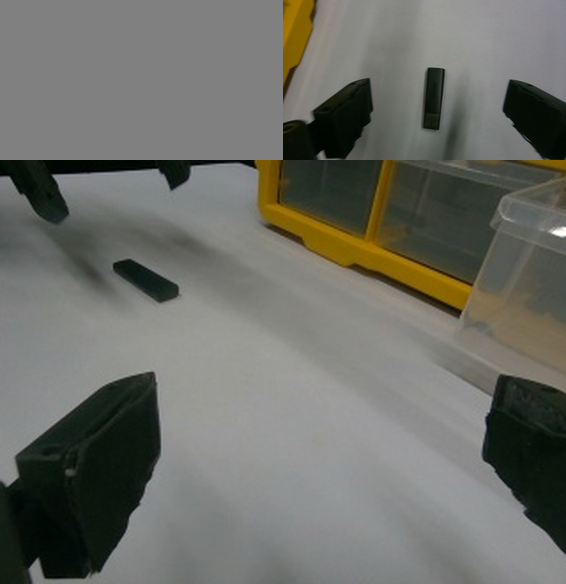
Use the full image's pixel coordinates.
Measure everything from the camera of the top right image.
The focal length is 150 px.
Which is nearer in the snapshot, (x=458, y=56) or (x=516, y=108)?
(x=516, y=108)

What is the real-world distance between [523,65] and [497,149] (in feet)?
0.295

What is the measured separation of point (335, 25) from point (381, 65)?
0.080 metres

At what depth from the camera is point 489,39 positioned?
159 mm

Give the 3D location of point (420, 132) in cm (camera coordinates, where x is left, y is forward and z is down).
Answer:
(0.4, 14.6, 5.3)

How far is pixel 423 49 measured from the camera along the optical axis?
0.533 feet

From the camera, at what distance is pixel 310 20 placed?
0.174 m

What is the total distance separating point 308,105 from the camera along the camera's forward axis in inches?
6.28

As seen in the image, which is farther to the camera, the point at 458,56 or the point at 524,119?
the point at 458,56

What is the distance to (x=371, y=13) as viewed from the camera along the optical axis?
17.6 centimetres

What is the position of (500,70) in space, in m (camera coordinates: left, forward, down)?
(-0.080, 0.152, -0.010)

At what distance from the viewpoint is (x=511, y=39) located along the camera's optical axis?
157mm

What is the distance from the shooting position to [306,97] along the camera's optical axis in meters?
0.162

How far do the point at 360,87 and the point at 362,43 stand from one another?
0.106 m

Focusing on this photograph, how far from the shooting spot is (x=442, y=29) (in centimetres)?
16.5

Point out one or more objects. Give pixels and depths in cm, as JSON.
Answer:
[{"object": "small black USB stick", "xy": [434, 97], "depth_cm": 14.4}]

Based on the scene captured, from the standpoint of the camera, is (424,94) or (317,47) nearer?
(424,94)

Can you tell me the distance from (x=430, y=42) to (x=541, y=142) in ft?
0.426
